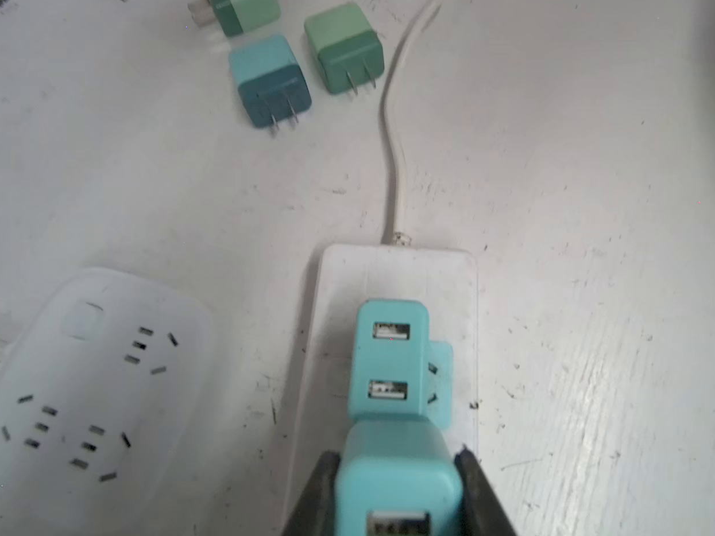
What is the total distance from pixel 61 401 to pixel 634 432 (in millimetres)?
265

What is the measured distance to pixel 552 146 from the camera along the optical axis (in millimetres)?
231

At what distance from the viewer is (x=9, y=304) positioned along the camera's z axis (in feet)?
0.805

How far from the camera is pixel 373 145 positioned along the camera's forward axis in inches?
9.75

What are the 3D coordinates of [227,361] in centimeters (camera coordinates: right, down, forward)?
(-6.8, 4.6, 21.6)

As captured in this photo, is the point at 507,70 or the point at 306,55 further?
the point at 306,55

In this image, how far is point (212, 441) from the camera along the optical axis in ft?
0.669

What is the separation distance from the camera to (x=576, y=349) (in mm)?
193

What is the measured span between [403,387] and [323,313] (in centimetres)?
6.8

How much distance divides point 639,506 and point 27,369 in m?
0.286

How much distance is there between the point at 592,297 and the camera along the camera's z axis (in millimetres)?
199

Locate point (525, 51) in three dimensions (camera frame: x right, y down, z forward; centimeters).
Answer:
(11.9, -14.3, 25.6)

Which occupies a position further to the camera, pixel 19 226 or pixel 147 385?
pixel 19 226

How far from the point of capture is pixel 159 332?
19.3 cm

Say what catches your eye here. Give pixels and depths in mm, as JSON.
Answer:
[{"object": "teal USB charger plug", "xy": [398, 532], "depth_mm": 77}, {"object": "white power strip", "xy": [395, 275], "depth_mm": 187}]

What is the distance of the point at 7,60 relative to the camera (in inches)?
12.34

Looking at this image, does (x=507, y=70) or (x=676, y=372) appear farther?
(x=507, y=70)

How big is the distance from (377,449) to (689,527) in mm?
180
